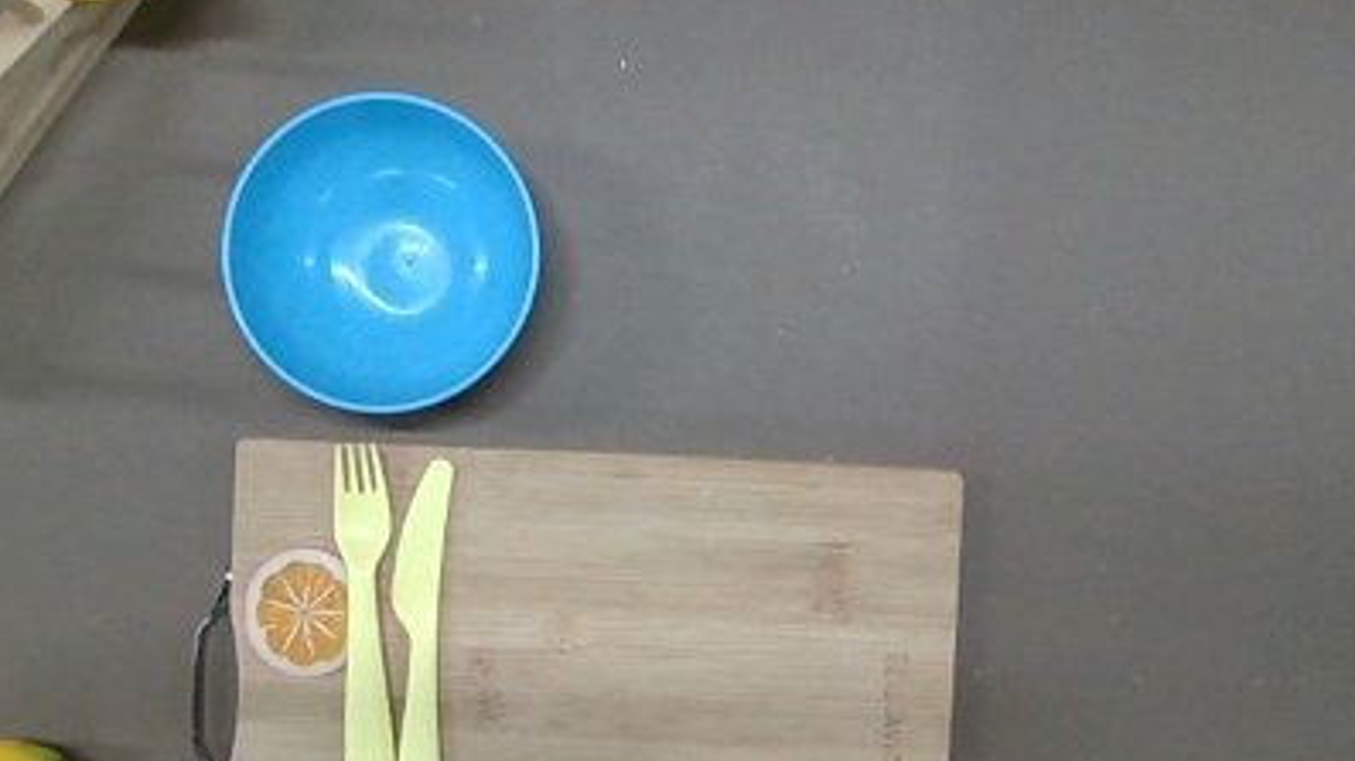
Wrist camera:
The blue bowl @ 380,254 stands 1.8 inches high.
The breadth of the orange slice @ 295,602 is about 1.8 inches.
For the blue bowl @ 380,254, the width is 5.2 inches.
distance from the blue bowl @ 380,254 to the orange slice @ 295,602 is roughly 6.3 inches
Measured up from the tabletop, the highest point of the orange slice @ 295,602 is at 0.6 inches.
